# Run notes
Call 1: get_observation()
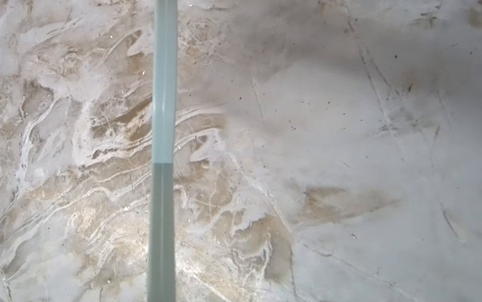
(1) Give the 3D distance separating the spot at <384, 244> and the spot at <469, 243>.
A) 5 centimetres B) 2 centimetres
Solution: A)
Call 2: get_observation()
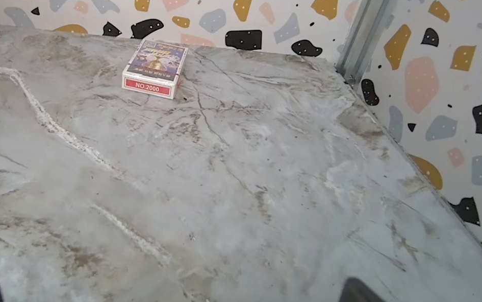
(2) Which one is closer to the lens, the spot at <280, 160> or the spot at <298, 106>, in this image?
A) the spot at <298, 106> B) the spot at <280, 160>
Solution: B)
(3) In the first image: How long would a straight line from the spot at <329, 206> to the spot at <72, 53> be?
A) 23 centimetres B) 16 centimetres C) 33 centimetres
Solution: A)
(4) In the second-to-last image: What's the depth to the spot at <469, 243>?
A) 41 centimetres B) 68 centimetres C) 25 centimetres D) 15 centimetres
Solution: C)
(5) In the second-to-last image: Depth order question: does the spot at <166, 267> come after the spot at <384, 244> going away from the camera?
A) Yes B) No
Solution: B)
